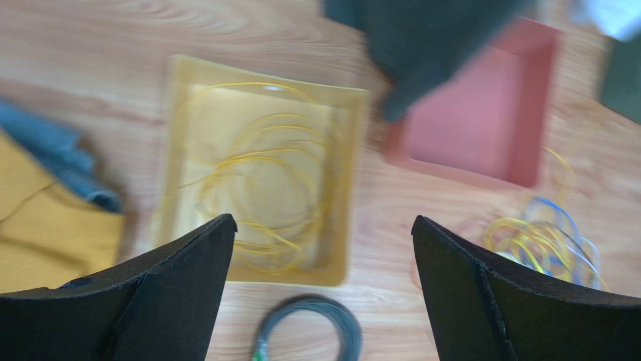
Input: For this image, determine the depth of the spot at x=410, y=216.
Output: About 40.4 cm.
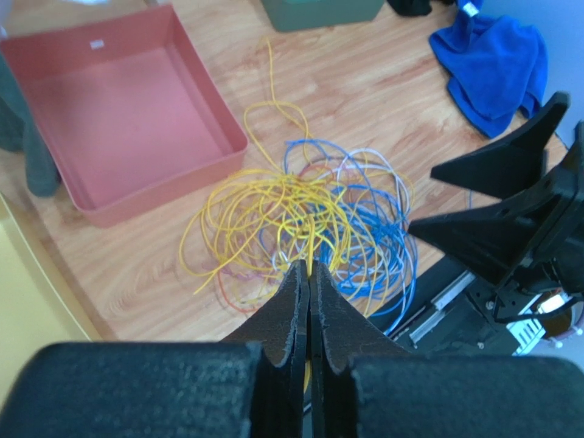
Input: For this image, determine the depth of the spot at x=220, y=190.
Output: About 47.4 cm.
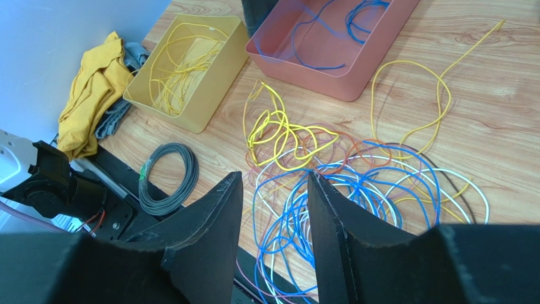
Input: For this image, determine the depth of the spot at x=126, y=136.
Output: About 60.7 cm.
